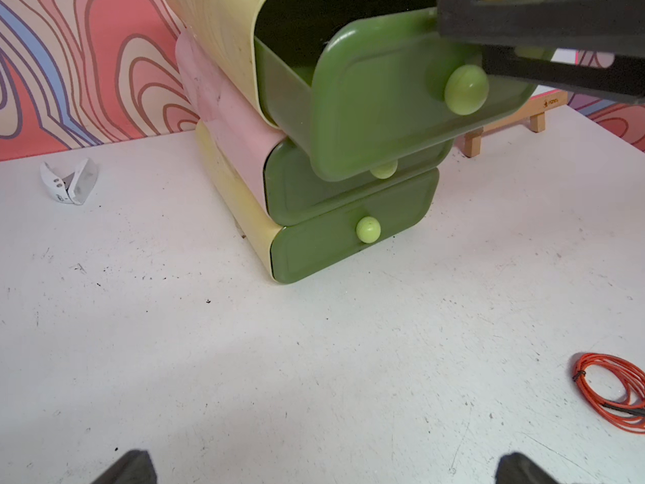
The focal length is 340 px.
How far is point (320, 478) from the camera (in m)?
0.242
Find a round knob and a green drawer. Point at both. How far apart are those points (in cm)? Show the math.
Round knob: at (465, 93), depth ≈ 18.6 cm
Green drawer: at (319, 242), depth ≈ 31.2 cm
Difference across the image ≈ 10.6 cm
Depth difference = 31.2 − 18.6 = 12.6 cm
Distance = √(difference across the image² + depth difference²) = √(10.6² + 12.6²) = 16.5 cm
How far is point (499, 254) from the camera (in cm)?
38.8
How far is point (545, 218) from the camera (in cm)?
43.3
